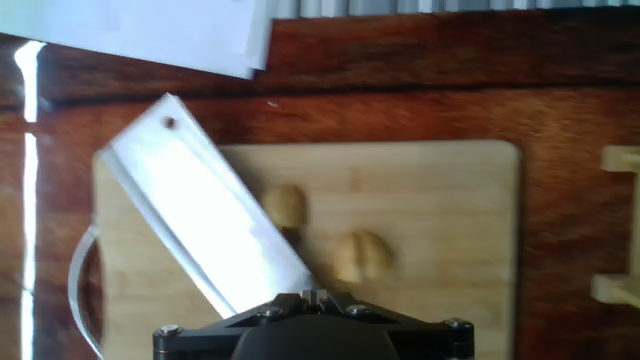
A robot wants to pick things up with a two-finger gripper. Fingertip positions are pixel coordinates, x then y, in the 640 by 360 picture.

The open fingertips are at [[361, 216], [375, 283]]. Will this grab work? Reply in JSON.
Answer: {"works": true}

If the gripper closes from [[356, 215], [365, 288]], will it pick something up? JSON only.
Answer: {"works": true}

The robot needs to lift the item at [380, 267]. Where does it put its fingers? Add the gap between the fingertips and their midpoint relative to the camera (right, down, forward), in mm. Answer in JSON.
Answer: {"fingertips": [[358, 217], [364, 286]], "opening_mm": 55, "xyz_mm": [30, 61, 358]}

